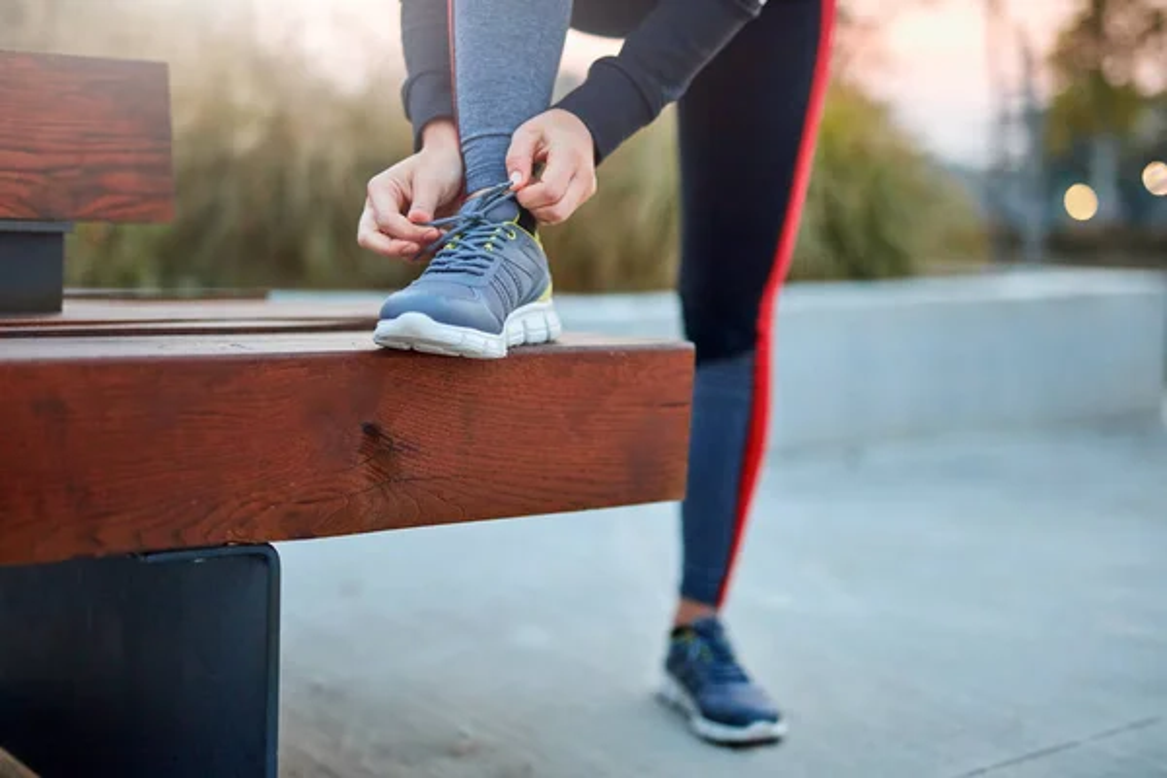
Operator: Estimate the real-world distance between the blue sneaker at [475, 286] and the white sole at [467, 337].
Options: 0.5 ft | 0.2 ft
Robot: 0.2 ft
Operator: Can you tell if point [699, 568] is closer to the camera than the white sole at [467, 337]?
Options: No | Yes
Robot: No
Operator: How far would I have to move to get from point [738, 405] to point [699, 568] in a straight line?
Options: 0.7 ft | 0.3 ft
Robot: 0.7 ft
